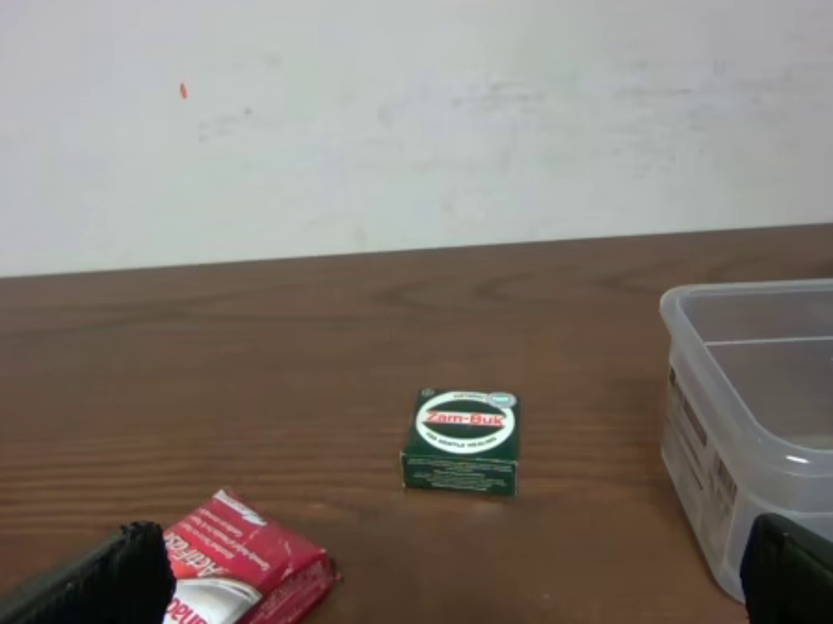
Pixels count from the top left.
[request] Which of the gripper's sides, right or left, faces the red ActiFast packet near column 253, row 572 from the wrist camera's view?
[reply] left
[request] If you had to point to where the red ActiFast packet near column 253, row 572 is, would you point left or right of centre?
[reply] left
